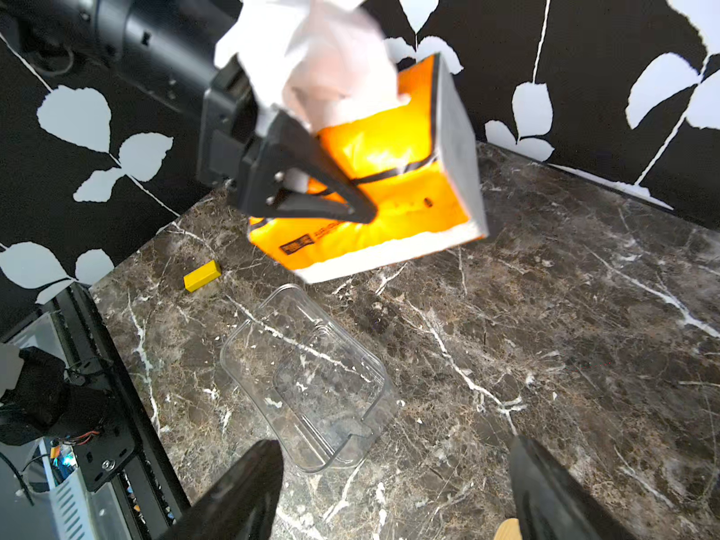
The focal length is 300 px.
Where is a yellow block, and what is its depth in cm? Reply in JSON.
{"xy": [208, 272], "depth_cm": 53.8}
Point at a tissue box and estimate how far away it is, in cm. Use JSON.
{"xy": [406, 152], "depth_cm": 16.4}
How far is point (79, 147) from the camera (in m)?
0.530
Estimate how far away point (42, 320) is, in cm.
57.1
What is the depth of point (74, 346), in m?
0.529
